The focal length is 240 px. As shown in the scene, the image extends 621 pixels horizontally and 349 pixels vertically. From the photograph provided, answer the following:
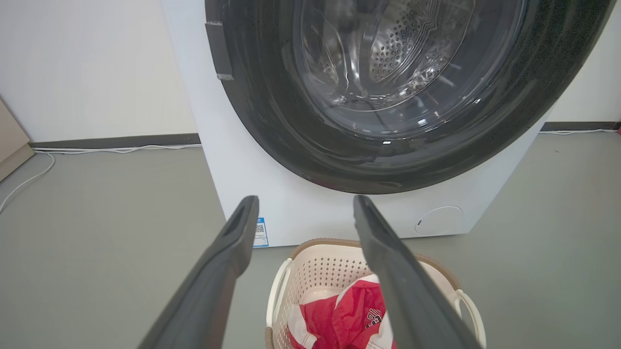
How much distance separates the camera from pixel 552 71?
0.983ft

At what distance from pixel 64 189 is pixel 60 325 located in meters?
0.531

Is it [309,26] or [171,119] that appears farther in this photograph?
[171,119]

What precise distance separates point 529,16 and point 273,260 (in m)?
0.615

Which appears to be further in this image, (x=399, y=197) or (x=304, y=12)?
(x=399, y=197)

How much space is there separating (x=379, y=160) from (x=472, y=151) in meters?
0.150

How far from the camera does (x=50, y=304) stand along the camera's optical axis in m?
0.486

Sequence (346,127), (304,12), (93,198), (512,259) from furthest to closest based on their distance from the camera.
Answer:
1. (93,198)
2. (512,259)
3. (346,127)
4. (304,12)

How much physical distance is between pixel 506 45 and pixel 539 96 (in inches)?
3.47

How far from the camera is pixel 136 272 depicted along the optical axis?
1.802 ft

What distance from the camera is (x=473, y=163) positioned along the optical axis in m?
0.391

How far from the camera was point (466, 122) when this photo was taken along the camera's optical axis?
1.174 ft

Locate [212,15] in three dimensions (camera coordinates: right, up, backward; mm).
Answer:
(-103, 165, -251)

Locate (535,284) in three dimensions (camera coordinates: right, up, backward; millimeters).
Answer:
(519, -267, -511)

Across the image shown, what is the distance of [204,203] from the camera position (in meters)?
0.720

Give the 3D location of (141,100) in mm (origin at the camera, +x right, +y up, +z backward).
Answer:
(-632, 257, -885)

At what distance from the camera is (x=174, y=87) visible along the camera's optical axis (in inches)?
33.88

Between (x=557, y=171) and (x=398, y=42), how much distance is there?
91.1cm

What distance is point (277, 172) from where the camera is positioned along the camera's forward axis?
418 millimetres

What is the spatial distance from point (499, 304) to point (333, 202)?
0.417m

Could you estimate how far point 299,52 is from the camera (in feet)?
1.027

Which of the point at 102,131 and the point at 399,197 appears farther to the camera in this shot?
the point at 102,131

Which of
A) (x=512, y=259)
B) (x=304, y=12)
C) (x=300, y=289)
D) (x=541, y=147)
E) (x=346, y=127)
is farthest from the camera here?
(x=541, y=147)
